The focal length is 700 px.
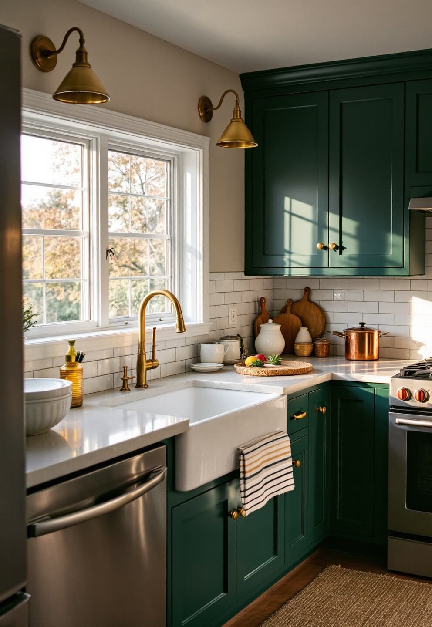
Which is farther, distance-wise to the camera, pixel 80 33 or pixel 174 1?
pixel 174 1

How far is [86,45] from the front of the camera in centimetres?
303

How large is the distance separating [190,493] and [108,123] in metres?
1.68

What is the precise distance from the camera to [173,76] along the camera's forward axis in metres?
3.61

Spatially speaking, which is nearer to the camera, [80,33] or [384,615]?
[80,33]

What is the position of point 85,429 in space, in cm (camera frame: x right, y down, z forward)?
(-45, 40, 239)

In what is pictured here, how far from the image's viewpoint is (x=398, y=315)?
4238mm

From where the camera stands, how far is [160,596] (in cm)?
242

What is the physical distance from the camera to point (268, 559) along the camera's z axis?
126 inches

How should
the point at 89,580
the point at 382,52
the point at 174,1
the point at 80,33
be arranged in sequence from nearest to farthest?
the point at 89,580, the point at 80,33, the point at 174,1, the point at 382,52

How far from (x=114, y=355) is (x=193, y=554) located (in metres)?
1.03

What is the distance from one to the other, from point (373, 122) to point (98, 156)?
5.28 feet

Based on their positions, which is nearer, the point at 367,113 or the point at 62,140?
the point at 62,140

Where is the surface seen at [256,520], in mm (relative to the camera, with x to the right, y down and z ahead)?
(180, 915, 3084)

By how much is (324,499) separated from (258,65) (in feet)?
8.12

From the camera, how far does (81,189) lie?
3.21m

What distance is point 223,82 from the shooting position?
404 centimetres

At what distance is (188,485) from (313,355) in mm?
1993

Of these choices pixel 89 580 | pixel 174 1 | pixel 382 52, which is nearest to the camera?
pixel 89 580

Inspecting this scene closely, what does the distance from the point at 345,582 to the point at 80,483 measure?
193 centimetres

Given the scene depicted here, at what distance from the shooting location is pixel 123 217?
350 centimetres

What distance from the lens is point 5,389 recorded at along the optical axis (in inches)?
65.1

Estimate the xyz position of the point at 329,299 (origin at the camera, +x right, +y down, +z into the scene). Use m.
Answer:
(0.73, -0.09, 4.47)
